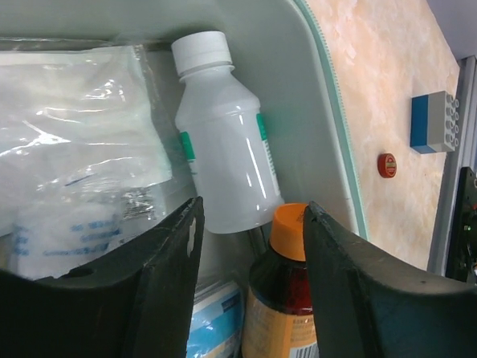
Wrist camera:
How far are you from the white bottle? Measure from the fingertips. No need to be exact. 44 mm
